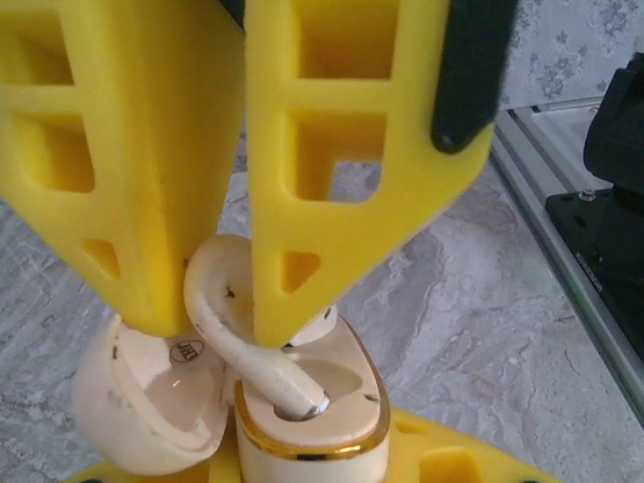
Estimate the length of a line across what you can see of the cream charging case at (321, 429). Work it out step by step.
True size ≈ 1.9 cm
Edges: (237, 429), (389, 429)
Apparent size = 389 − 237 = 152 px
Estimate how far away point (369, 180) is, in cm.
50.6
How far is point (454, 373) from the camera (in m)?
0.303
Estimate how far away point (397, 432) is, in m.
0.068
